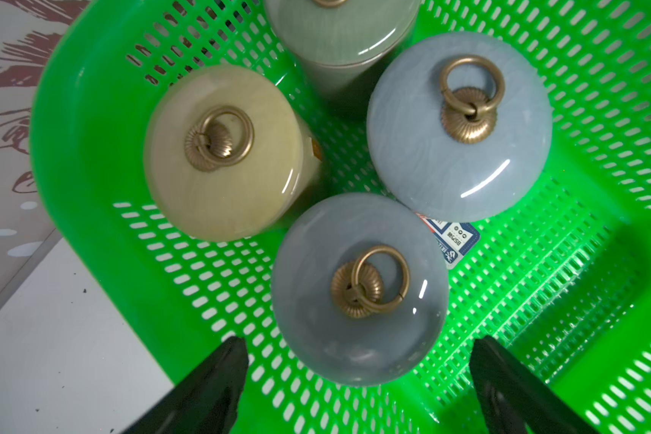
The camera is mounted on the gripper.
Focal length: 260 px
Q: Would you need to slide right to line up with the bright green basket near column 98, row 136?
A) Yes B) No
A: B
Q: Determine whether the dark grey canister near column 358, row 289 is within 0.84 cm of the end-effector fingertips.
A) Yes B) No
A: B
Q: How much should the hand move up or down, in its own frame, to line up with the bright green basket near column 98, row 136?
A) down: 6 cm B) up: 6 cm
A: B
